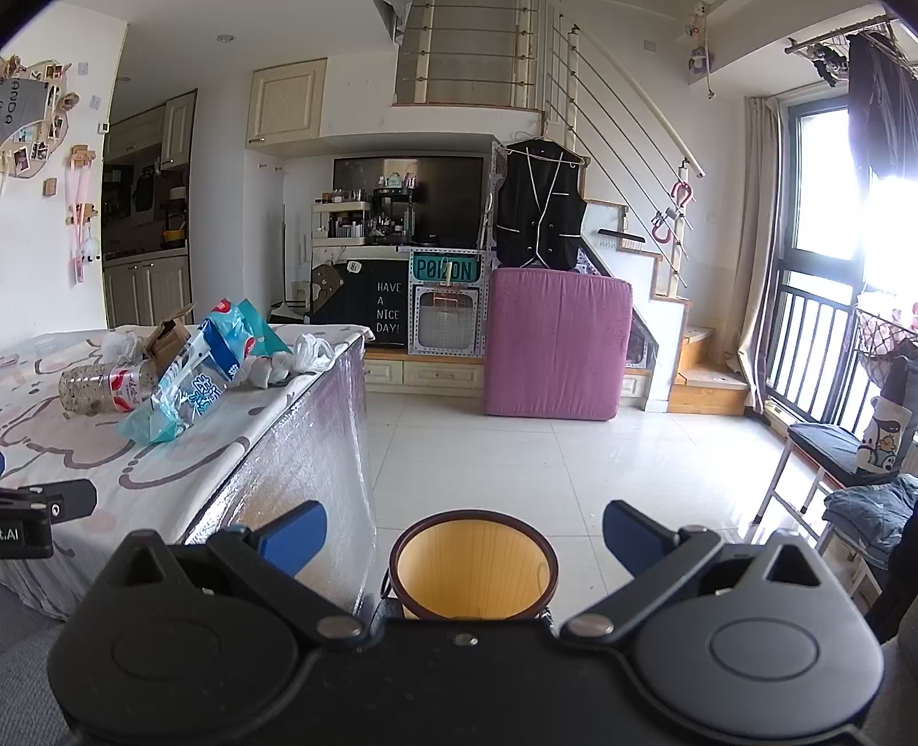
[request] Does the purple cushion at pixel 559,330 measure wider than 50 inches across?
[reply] nope
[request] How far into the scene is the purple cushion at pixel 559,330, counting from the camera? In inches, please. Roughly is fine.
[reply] 84 inches
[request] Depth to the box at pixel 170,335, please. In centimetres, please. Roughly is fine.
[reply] 48 centimetres
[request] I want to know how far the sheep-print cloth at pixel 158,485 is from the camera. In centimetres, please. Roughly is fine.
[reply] 31 centimetres
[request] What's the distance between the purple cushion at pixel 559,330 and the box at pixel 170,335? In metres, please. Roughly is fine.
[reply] 1.87 metres
